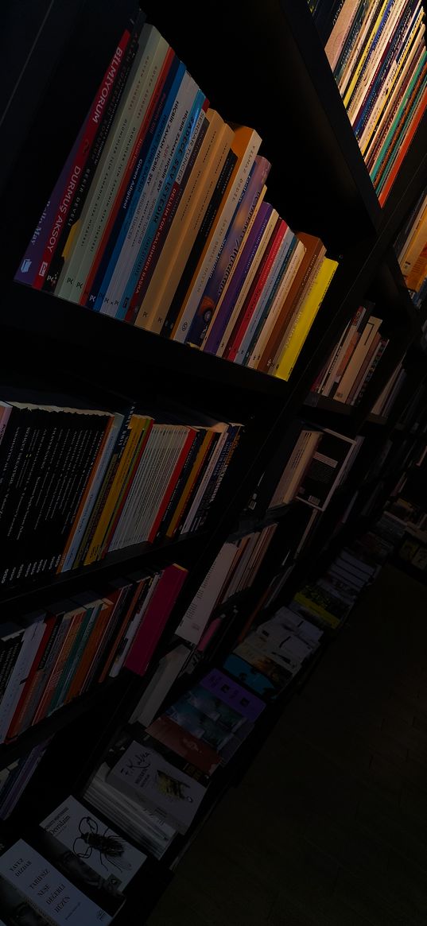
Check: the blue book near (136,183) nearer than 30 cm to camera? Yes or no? No
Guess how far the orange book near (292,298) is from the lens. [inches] 43.8 in
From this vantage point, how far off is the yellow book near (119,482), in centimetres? 91.4 cm
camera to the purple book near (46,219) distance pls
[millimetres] 629 mm
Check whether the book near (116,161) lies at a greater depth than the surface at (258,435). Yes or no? No
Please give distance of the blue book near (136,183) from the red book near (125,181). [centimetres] 1.6 cm
